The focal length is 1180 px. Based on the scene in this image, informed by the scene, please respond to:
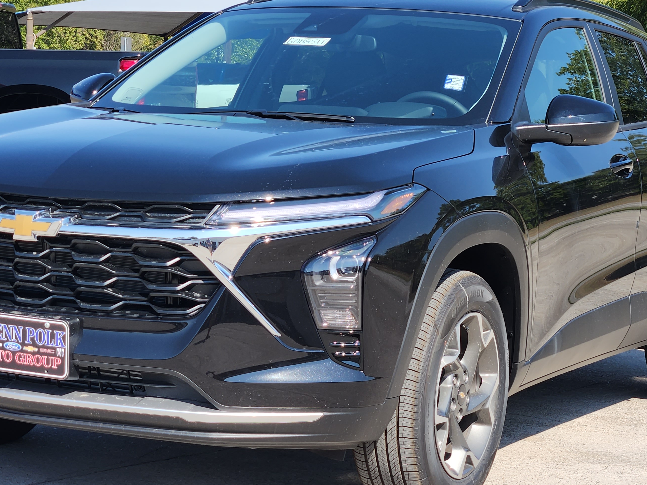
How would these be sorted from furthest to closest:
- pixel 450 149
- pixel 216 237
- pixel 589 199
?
1. pixel 589 199
2. pixel 450 149
3. pixel 216 237

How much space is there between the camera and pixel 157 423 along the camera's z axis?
11.4 feet

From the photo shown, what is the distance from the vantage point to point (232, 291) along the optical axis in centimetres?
341

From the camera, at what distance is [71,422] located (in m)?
3.56

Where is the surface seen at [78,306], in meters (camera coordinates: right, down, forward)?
(-0.73, 0.19, 3.54)

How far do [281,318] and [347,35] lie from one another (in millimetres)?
1880

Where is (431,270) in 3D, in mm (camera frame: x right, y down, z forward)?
(337, 86, 3704)

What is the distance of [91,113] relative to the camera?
15.3 feet

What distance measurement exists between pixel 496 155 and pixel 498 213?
0.24 meters

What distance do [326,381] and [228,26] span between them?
97.3 inches

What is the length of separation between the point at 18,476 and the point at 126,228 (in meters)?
1.35

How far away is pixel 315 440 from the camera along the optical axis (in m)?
3.56

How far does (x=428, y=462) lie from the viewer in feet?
12.6

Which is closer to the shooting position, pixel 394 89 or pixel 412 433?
pixel 412 433

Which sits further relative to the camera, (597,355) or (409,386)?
(597,355)

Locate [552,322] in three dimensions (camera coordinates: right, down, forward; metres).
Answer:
(0.89, 0.31, 4.62)

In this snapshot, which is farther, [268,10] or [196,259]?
[268,10]

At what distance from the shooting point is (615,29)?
18.5 feet

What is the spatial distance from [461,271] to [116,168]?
1.20 m

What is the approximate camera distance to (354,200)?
352cm

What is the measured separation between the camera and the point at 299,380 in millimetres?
3474

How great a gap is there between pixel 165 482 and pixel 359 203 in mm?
1438

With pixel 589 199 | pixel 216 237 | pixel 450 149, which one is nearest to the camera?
pixel 216 237
